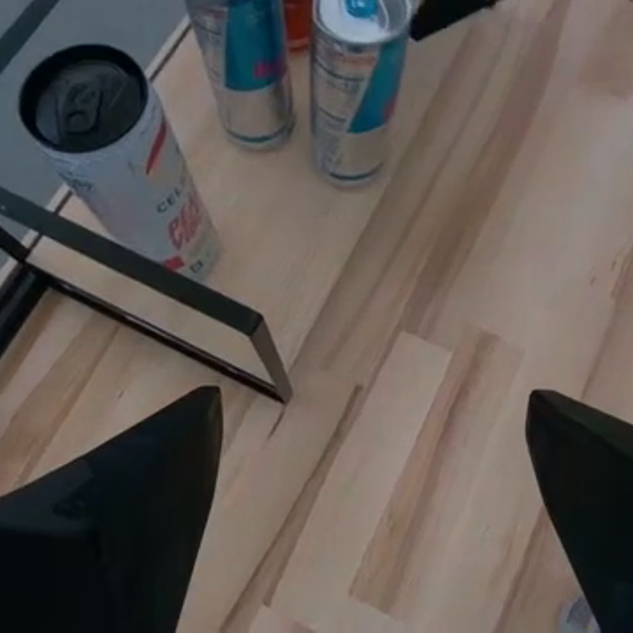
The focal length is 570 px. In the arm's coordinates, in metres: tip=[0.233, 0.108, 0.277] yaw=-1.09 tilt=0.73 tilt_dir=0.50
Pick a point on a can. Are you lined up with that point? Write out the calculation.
Can: pixel (90, 106)
Going straight down, the gripper lands at: (365, 513)
Gap right in the image ≈ -0.116 m
Gap up in the image ≈ 0.150 m
Image right, in the arm's axes = (cos(yaw), sin(yaw)) = (cos(-1.09), sin(-1.09)) = (0.462, -0.887)
Image up, in the arm's axes = (-sin(yaw), cos(yaw)) = (0.887, 0.462)
Move = gap right * image right + gap up * image up = -0.116 * (0.462, -0.887) + 0.150 * (0.887, 0.462) = (0.079, 0.172) m
Goal = tip + move = (0.233, 0.108) + (0.079, 0.172) = (0.312, 0.280) m
Length of the move = sqrt(0.079^2 + 0.172^2) = 0.189 m
Lined up (within 0.02 m)? 0.189 >= 0.02, so no
